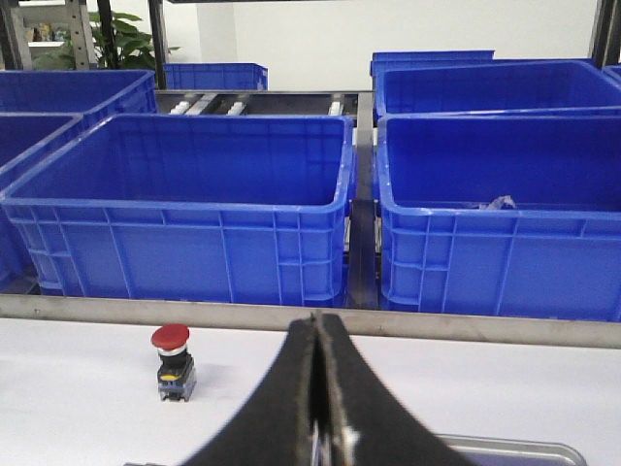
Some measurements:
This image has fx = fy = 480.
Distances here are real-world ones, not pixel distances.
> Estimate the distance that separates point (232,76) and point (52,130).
roughly 137cm
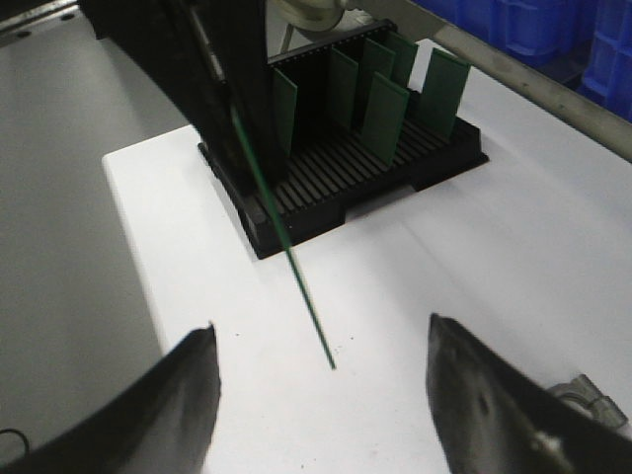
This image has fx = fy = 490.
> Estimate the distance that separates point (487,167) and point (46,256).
roughly 135cm
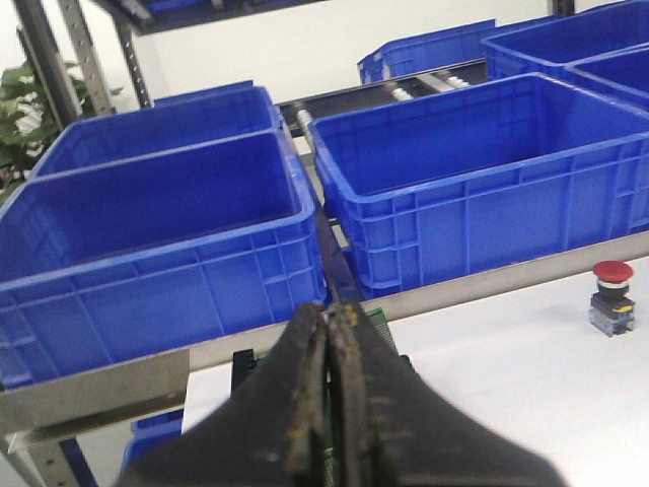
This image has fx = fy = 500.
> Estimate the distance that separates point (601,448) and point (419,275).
roughly 28cm
